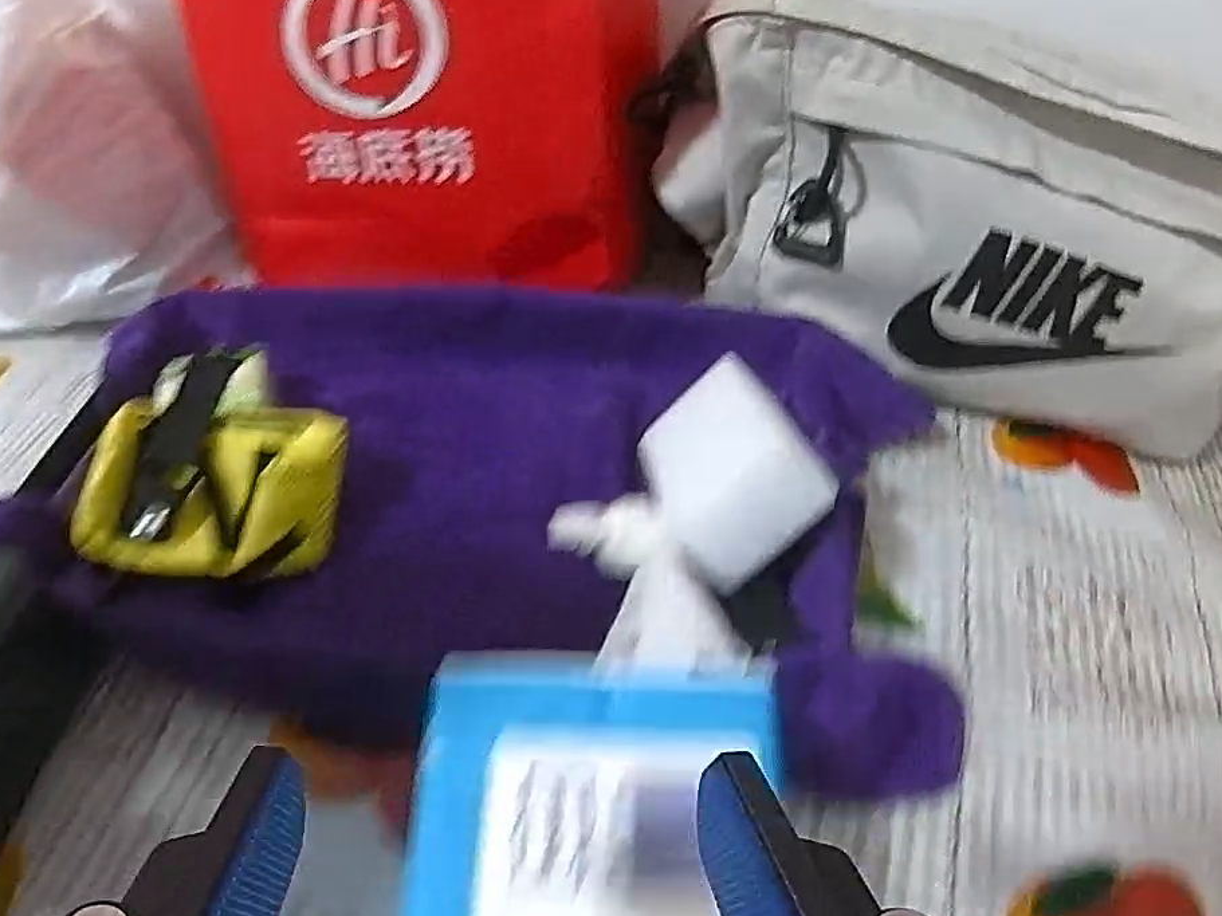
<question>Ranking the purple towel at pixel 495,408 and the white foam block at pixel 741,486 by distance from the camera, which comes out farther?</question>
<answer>The purple towel is further away.</answer>
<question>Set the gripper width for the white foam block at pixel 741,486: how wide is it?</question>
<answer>The white foam block at pixel 741,486: about 5.4 centimetres.</answer>
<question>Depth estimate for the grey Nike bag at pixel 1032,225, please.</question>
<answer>Approximately 27.7 centimetres.</answer>
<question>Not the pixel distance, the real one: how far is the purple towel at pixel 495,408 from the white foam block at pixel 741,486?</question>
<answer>About 14.8 centimetres apart.</answer>
